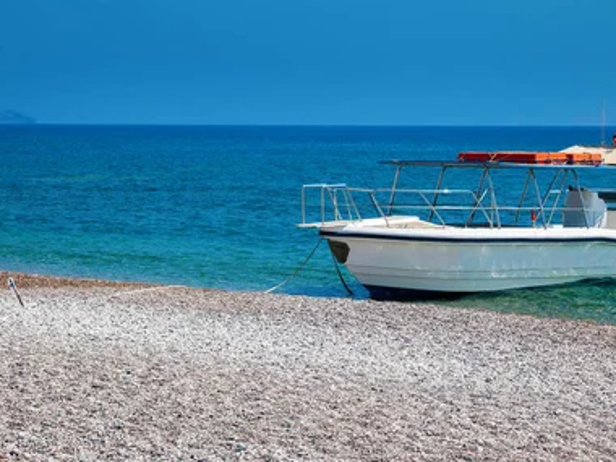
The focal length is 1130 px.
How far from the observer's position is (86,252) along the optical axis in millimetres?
30880

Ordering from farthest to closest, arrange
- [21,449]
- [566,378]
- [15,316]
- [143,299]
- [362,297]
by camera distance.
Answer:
[362,297], [143,299], [15,316], [566,378], [21,449]

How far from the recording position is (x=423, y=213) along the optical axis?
44.3 m

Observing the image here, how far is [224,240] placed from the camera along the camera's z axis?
112 ft

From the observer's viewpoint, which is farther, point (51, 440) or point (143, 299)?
point (143, 299)

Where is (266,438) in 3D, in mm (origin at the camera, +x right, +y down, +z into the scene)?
(-353, 1768, 9656)

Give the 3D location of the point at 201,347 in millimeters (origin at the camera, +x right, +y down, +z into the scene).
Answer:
(-1321, 1451, 14049)

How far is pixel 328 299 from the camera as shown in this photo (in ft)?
67.2

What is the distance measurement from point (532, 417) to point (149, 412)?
144 inches

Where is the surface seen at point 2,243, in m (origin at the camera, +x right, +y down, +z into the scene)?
(-8.83, 0.38, 32.49)

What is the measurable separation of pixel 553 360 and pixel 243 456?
641 centimetres

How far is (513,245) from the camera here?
22608 mm

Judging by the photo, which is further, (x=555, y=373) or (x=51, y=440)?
(x=555, y=373)

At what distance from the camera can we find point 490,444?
9834 mm

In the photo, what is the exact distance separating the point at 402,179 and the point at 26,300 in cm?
5896

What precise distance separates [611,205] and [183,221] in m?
18.6

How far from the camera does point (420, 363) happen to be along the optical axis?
536 inches

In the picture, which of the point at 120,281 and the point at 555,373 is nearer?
the point at 555,373

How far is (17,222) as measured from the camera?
38.6 meters

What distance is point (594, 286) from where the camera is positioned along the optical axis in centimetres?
2400

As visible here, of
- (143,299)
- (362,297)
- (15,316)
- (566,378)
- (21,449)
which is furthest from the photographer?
(362,297)

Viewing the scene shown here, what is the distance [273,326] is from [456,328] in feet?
9.15

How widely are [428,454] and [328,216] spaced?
33.3 m
